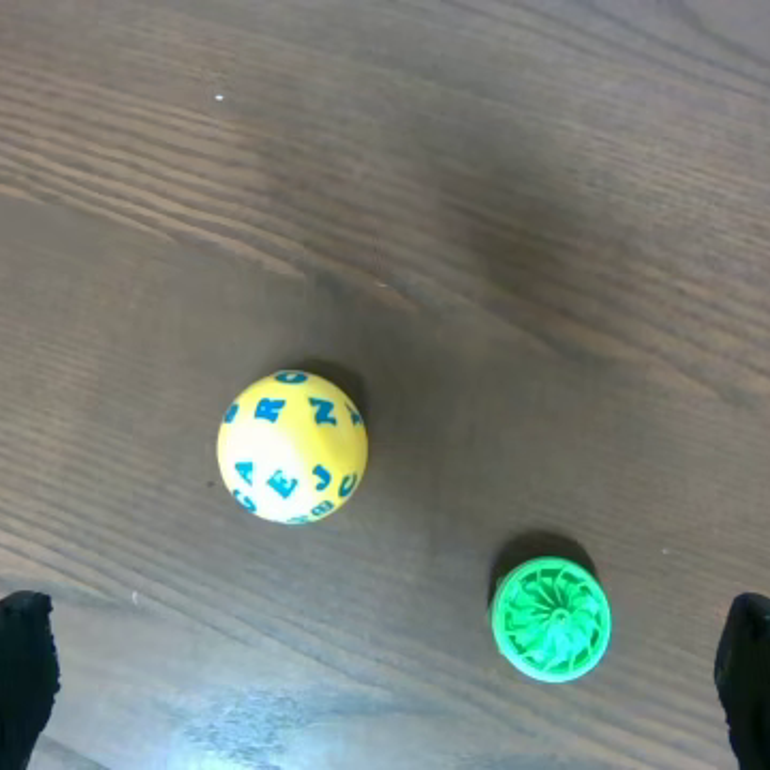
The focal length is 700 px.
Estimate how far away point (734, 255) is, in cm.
37.7
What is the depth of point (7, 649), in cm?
8.4
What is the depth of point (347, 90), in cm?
40.2
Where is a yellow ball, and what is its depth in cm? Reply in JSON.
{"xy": [294, 430], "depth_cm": 28.2}
